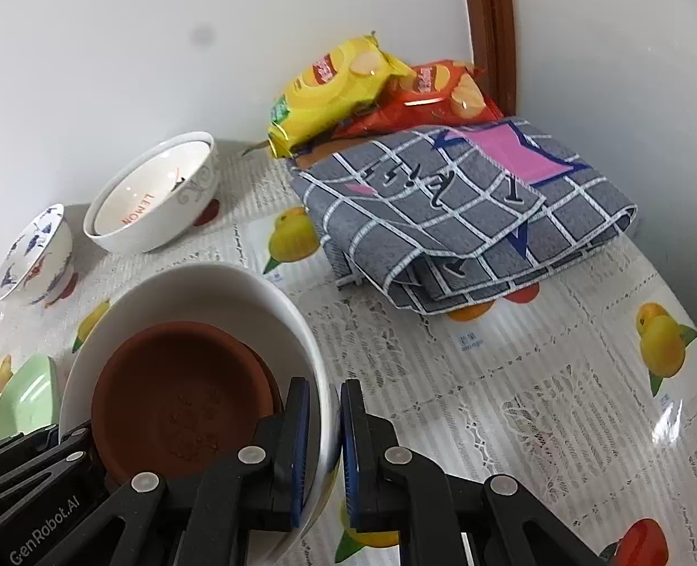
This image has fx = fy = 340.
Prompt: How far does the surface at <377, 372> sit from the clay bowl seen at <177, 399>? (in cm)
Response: About 14 centimetres apart.

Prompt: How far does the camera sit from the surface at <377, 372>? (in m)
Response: About 0.23 metres.

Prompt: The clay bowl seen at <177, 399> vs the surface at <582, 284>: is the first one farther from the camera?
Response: No.

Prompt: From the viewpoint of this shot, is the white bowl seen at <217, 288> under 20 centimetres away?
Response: Yes.

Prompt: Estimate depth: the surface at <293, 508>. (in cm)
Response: Its depth is about 6 centimetres.

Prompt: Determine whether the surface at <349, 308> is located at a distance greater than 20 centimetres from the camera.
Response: Yes.

